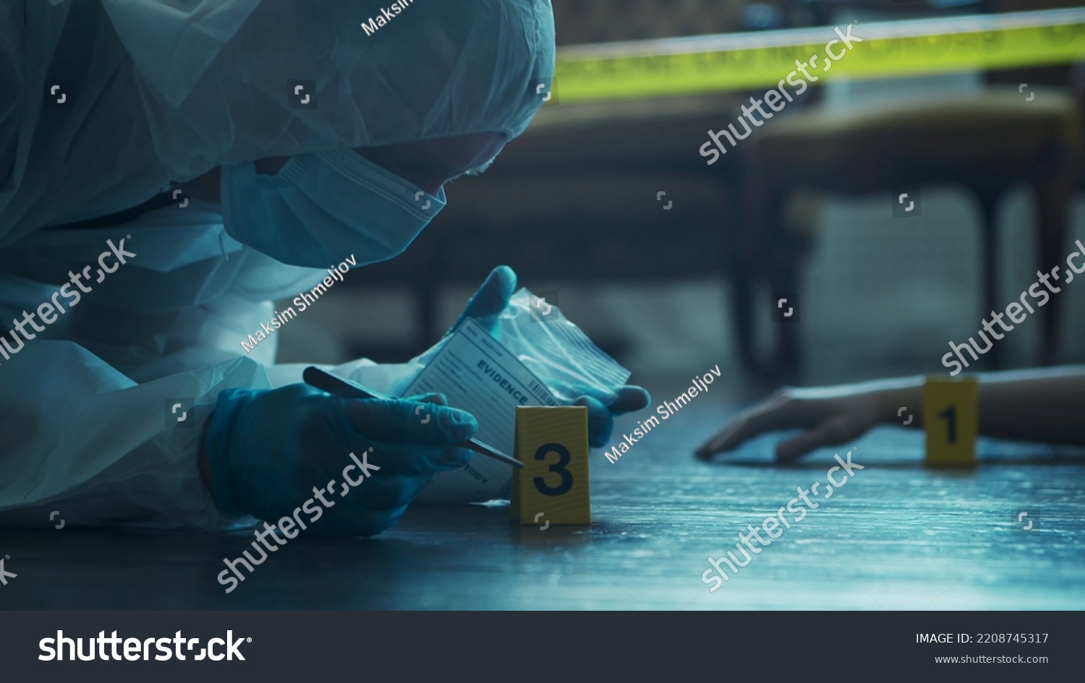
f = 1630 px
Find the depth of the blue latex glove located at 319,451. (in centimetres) Estimated at 103.7 centimetres.
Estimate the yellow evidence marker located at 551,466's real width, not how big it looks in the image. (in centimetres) Looks like 4.9 centimetres.
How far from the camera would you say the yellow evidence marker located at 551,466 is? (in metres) About 1.136 metres.
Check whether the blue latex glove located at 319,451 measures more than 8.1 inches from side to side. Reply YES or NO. NO
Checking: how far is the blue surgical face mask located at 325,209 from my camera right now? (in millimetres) Estimated at 1179 millimetres.
